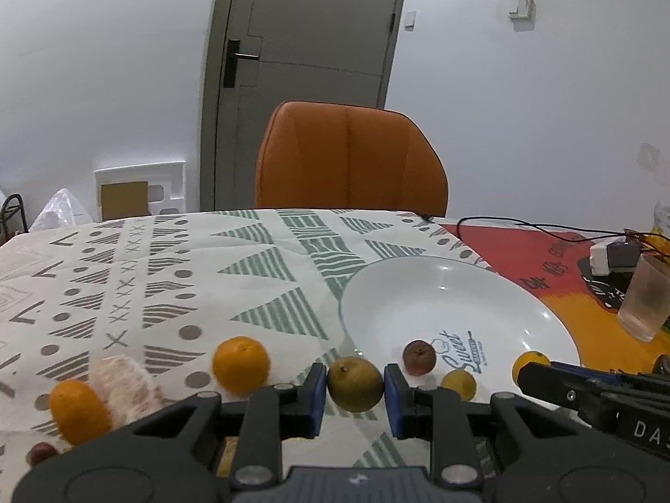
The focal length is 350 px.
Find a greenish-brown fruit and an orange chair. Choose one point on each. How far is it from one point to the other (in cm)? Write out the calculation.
Greenish-brown fruit: at (355, 383), depth ≈ 13.5 cm
Orange chair: at (351, 157), depth ≈ 78.8 cm
Difference in the image plane ≈ 34.3 cm
Depth difference = 78.8 − 13.5 = 65.3 cm
Total distance = √(difference in the image plane² + depth difference²) = √(34.3² + 65.3²) = 73.8 cm
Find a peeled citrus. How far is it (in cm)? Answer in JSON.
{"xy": [122, 384], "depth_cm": 18.5}
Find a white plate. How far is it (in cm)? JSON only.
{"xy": [455, 285], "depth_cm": 34.8}
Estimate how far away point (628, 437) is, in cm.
9.0
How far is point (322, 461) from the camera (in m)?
0.19
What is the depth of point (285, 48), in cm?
130.7
